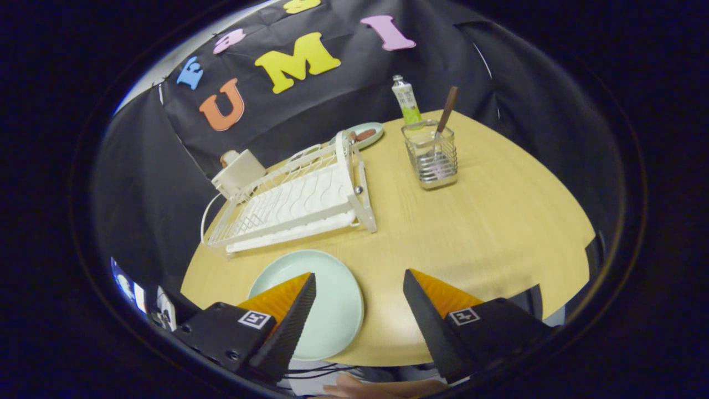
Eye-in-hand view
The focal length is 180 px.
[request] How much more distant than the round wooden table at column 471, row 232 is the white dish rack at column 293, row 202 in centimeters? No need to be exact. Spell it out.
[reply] Twenty-two centimetres.
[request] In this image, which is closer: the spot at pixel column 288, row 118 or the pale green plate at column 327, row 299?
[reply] The pale green plate at column 327, row 299.
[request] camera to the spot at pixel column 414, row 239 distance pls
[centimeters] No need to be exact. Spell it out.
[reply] Twenty-four centimetres.
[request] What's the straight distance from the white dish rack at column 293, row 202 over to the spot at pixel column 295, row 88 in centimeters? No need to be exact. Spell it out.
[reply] Sixty-three centimetres.
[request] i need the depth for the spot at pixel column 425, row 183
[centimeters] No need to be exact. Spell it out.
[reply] Thirty centimetres.
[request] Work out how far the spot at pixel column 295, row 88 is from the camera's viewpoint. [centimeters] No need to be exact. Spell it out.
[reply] Sixty centimetres.
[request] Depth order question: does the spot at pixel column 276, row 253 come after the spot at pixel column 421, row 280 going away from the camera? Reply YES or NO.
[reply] YES.
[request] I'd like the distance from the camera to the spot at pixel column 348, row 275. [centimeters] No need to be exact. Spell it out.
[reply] Twenty-one centimetres.
